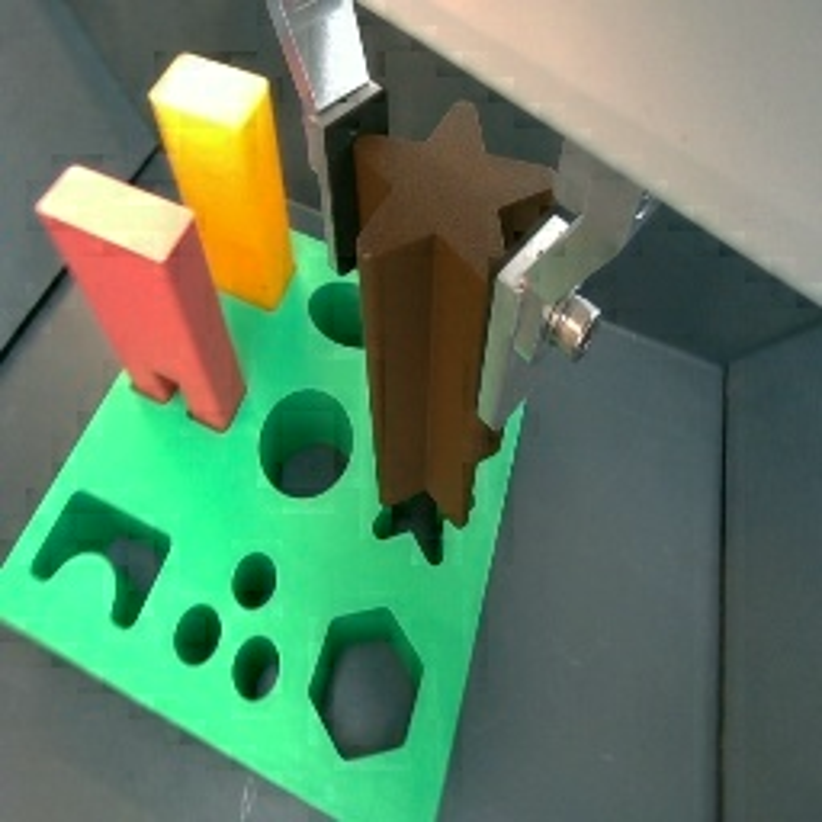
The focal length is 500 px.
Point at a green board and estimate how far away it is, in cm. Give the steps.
Pixel: (242, 650)
Edge pixels: (107, 400), (476, 621)
Size in pixels = √((476 - 107)² + (621 - 400)²) = 430 px
Real size ≈ 22.6 cm
Distance from the camera = focal length · real size / size in pixels = 500 · 22.6 / 430 = 26.3 cm
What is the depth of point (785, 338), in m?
0.34
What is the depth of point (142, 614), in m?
0.24
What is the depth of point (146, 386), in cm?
28.4
